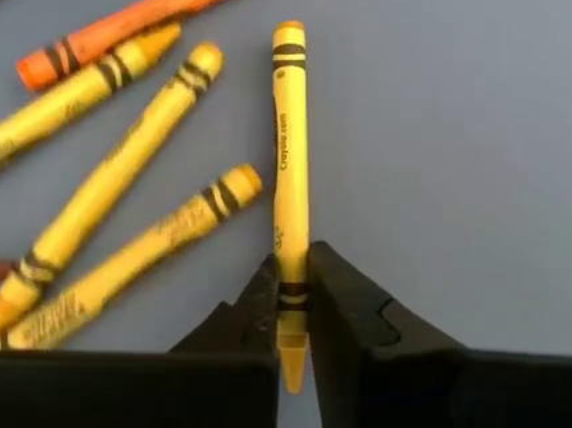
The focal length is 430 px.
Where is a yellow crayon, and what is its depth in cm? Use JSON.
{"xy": [290, 175], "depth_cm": 9.9}
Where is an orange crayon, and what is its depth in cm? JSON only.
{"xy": [156, 12], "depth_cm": 10.6}
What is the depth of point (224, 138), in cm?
10.6
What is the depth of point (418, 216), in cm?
10.6
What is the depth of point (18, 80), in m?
0.106
